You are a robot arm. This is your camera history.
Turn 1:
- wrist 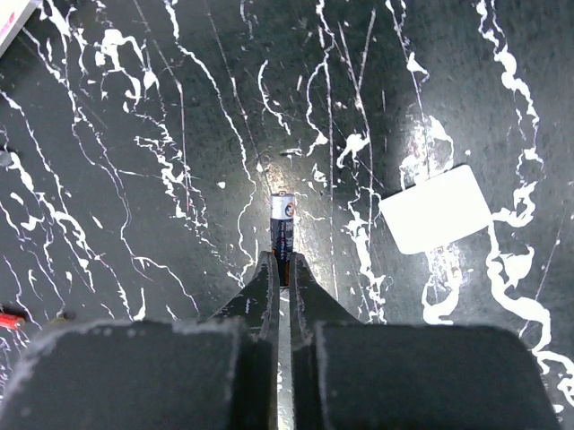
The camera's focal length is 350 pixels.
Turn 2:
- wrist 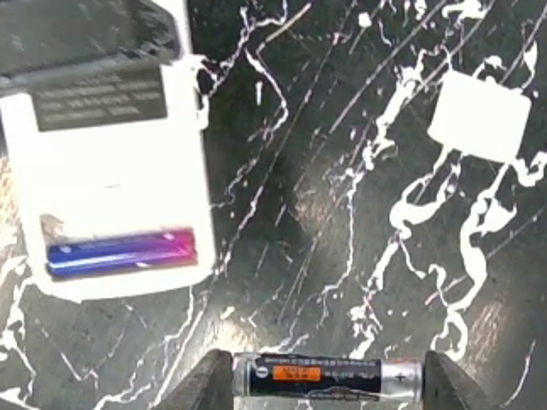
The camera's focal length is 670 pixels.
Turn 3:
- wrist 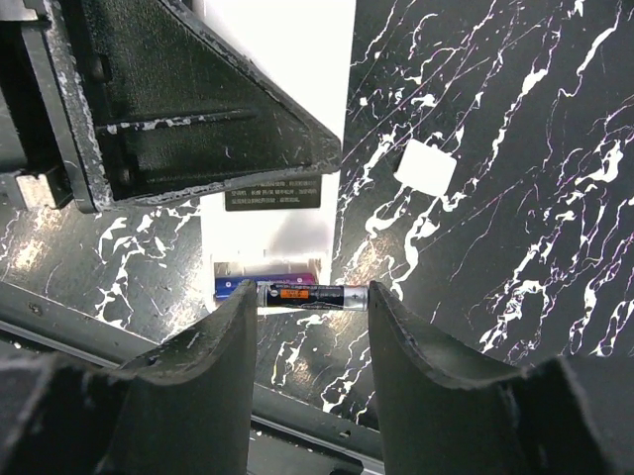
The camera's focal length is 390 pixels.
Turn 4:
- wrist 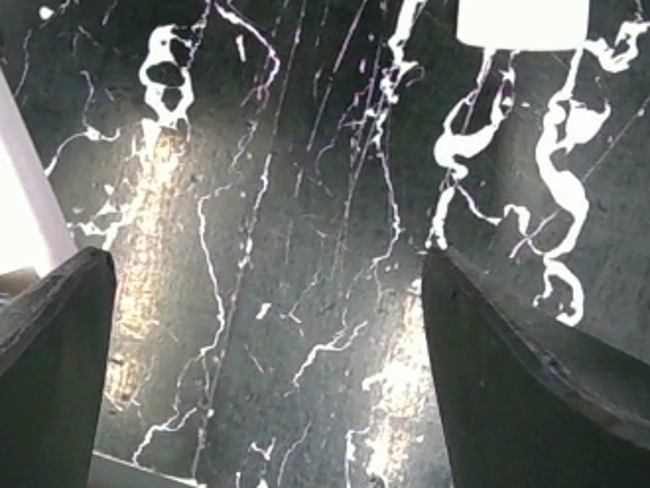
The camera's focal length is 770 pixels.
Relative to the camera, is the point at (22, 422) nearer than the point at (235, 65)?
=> Yes.
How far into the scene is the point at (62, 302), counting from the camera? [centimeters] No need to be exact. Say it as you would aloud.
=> Eleven centimetres.
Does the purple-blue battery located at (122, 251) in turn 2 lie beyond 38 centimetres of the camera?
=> No.
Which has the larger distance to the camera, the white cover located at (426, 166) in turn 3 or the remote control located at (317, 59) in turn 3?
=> The white cover.
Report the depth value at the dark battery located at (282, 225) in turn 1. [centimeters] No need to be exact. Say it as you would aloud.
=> Fourteen centimetres.
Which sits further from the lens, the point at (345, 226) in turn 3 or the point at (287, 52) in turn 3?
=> The point at (345, 226) in turn 3.
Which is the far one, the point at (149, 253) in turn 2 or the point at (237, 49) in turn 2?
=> The point at (237, 49) in turn 2.
